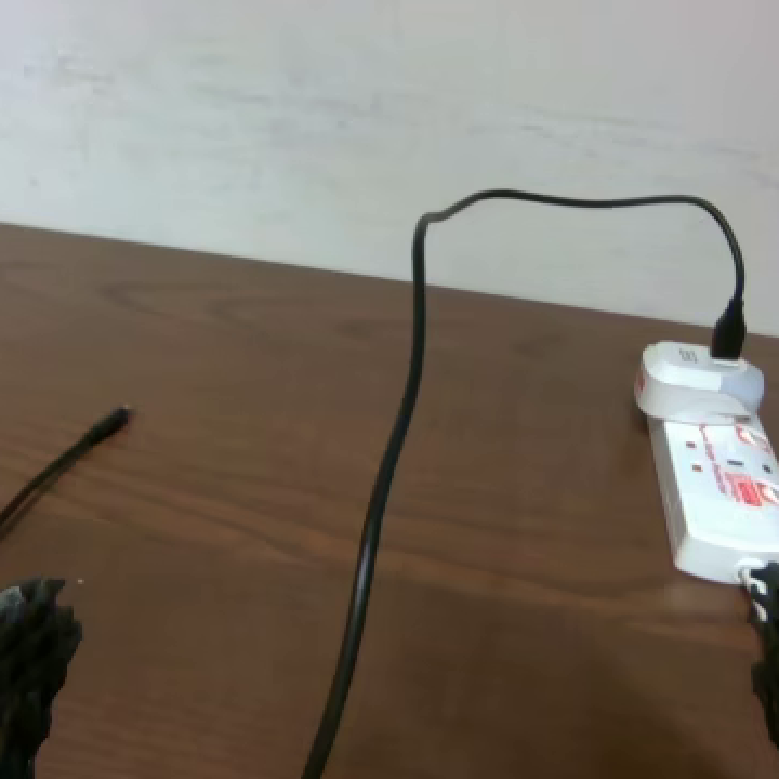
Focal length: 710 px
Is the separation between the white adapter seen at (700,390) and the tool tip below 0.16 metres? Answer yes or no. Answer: no
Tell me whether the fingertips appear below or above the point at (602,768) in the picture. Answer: above
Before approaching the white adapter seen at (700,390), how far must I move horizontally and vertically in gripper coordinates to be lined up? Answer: right 0.171 metres and down 0.098 metres
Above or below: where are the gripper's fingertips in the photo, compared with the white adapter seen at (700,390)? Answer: below
